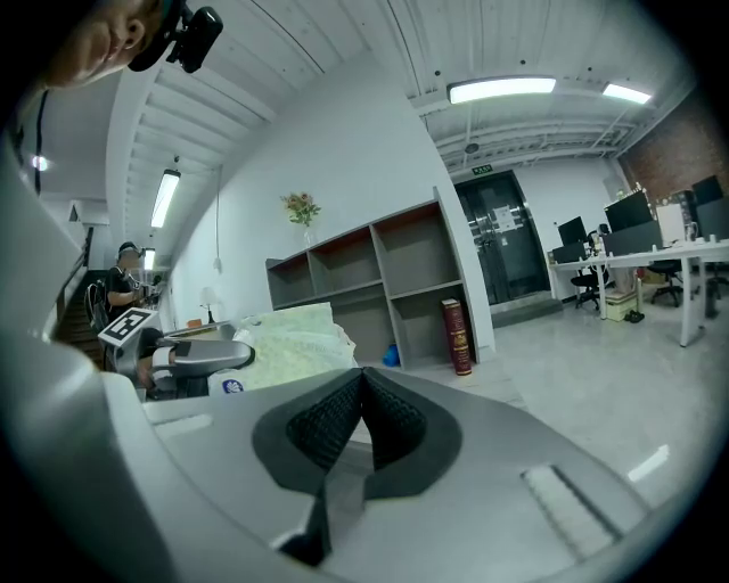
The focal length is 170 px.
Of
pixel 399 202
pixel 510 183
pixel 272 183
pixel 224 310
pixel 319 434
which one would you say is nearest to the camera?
pixel 319 434

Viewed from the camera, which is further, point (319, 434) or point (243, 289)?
point (243, 289)

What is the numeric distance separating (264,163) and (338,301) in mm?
1125

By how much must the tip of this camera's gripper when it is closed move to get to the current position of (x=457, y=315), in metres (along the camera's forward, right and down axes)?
(0.278, 0.226, 0.017)

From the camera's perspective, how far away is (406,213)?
1.811 ft

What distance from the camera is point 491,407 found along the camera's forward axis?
2.19 inches

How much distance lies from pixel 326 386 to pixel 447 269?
0.578 meters

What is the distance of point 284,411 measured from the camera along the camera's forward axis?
5.6cm

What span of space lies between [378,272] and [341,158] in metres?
0.585

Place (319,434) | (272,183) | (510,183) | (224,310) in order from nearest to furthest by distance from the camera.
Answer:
(319,434)
(272,183)
(224,310)
(510,183)

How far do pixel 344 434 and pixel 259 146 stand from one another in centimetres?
173.0

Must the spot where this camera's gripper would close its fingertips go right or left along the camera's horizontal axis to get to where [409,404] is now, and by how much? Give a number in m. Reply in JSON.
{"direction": "right", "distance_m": 0.026}

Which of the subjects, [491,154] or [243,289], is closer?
[243,289]

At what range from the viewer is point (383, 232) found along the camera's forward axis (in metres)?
0.645

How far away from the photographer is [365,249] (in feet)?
2.248

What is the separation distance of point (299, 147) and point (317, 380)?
1.208 metres

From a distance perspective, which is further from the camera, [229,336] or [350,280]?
[229,336]

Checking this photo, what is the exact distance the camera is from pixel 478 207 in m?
2.021

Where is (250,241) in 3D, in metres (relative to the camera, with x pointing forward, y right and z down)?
(1.003, -0.779, -0.301)

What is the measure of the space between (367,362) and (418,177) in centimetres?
77.3

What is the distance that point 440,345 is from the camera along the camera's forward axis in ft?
1.875

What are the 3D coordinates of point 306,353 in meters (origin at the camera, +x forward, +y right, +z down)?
(0.144, -0.053, 0.060)

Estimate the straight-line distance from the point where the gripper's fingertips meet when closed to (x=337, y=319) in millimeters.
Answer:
658

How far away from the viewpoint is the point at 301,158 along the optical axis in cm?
80.9

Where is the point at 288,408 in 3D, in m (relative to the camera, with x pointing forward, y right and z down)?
(0.058, -0.032, 0.050)

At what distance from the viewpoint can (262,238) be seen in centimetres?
94.5

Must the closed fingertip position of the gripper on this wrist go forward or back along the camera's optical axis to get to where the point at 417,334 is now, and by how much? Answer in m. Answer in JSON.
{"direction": "forward", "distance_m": 0.497}
